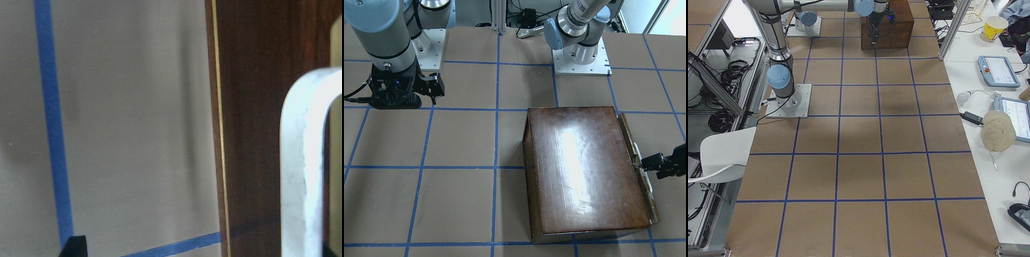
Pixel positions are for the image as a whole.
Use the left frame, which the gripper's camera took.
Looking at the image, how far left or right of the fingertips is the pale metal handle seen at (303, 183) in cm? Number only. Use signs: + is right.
+3.9
